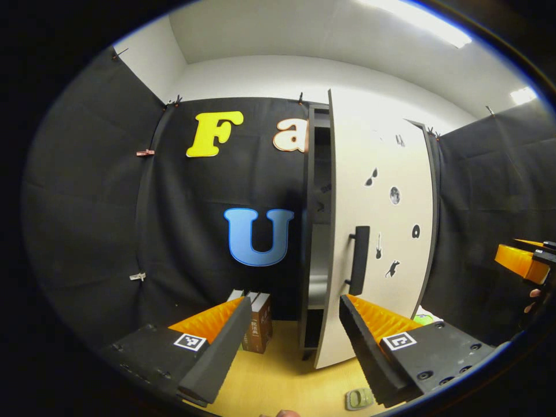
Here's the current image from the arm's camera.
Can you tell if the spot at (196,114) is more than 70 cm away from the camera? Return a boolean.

True

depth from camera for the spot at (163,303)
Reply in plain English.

The distance between the camera and the spot at (163,303) comes out to 74.6 cm.

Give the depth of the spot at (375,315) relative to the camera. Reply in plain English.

From the lens, the spot at (375,315) is about 9.3 cm away.

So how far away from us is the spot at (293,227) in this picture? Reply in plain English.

The spot at (293,227) lies at roughly 89.1 cm from the camera.

